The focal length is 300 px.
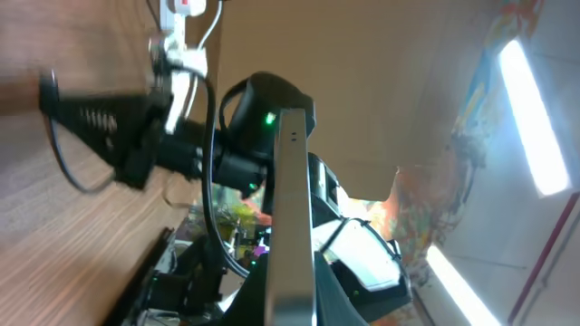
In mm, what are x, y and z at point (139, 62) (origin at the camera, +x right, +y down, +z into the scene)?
(-213, -143, 409)

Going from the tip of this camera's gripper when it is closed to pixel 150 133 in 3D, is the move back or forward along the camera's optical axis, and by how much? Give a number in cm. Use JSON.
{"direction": "forward", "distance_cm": 14.7}

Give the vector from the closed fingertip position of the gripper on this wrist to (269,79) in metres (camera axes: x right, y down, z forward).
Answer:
(-0.018, -0.108, 0.164)

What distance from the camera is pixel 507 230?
8.278 ft

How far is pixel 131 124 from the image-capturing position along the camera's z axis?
24.5cm

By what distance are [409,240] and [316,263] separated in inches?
126.31

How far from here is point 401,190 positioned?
8.986 ft

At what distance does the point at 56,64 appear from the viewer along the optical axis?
26.4 cm

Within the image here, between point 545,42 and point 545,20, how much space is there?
0.164m

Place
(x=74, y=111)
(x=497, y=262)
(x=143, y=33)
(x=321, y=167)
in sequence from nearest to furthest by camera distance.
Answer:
(x=74, y=111) < (x=321, y=167) < (x=143, y=33) < (x=497, y=262)

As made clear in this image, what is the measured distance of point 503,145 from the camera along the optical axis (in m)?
2.580

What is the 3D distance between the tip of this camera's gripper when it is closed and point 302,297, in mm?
36

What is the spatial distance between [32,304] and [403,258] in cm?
323.2

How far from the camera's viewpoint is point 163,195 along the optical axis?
23.56 inches

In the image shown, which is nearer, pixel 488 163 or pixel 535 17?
pixel 535 17

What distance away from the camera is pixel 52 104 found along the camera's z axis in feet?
0.813

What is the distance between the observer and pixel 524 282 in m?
2.340

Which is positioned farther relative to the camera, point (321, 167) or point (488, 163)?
point (488, 163)

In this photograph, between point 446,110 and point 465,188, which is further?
point 465,188

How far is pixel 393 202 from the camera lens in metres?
2.784

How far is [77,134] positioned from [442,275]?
114.50 inches

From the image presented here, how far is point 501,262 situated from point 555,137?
1.382m

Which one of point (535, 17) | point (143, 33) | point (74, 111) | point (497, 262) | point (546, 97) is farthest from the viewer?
point (497, 262)

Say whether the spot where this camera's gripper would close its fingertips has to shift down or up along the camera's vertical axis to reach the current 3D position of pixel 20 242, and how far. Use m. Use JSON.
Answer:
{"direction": "down", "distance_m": 0.035}

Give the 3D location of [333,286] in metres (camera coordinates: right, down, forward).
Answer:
(0.010, 0.029, 0.069)

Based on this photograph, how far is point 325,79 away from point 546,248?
2.307 metres

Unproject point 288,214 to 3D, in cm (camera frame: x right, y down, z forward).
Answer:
(-0.1, 1.3, 7.8)
